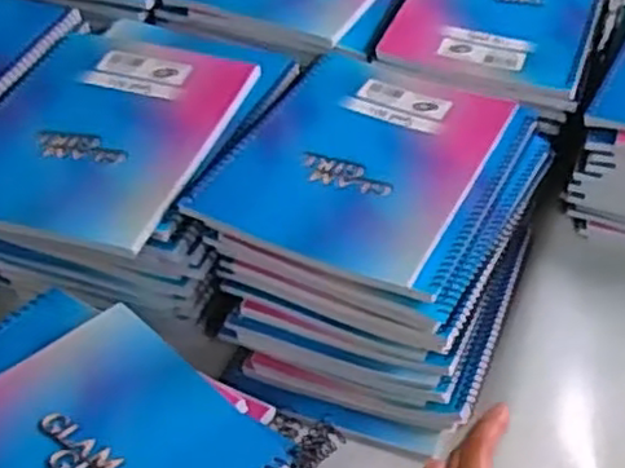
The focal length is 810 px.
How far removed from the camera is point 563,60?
0.61 m

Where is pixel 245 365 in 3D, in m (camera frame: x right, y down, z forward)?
(-0.044, 0.089, 0.542)

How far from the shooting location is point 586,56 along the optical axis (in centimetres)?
62.4

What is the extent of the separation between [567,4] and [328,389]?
371mm

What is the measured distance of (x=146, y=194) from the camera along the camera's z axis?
1.695ft

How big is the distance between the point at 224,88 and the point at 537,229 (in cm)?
25.9

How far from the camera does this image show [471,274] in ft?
1.59

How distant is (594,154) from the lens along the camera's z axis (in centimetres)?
58.0

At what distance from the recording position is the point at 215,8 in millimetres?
679

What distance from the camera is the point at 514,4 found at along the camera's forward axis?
0.68 meters

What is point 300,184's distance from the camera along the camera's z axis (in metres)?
0.51

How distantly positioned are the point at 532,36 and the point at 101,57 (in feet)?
1.04

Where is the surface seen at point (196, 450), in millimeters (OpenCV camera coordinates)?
(-58, 110, 406)

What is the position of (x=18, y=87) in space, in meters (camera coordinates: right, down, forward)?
(-0.196, -0.095, 0.601)

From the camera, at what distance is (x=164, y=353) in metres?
0.45
